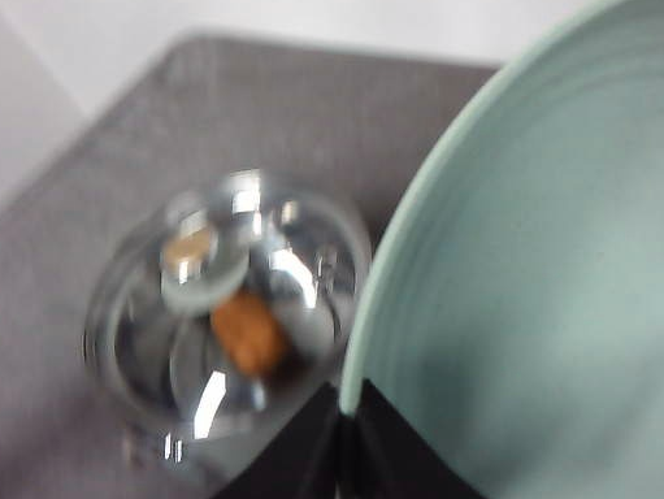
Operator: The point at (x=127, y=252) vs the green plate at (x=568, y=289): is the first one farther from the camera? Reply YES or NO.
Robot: YES
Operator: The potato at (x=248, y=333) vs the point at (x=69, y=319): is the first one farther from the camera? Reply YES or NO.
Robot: NO
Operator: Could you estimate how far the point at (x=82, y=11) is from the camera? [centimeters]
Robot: Estimated at 120.6 centimeters.
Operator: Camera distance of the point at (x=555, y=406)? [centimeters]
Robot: Its depth is about 15.9 centimeters.
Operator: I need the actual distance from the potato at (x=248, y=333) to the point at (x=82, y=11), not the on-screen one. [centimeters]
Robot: Around 100.7 centimeters, point to point.
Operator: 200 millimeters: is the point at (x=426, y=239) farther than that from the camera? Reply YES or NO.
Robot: NO
